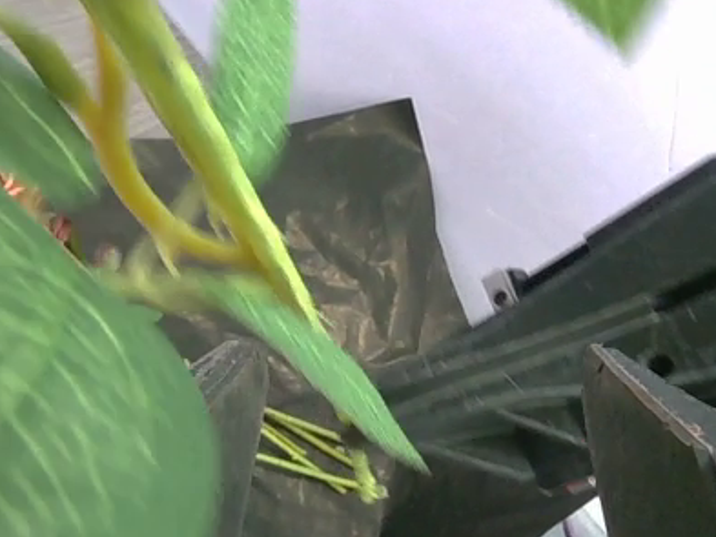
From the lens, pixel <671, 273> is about 7.3 inches away.
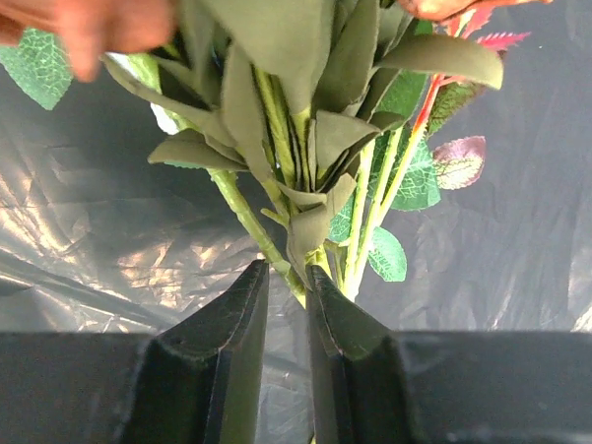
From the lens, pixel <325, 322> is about 3.4 inches away.
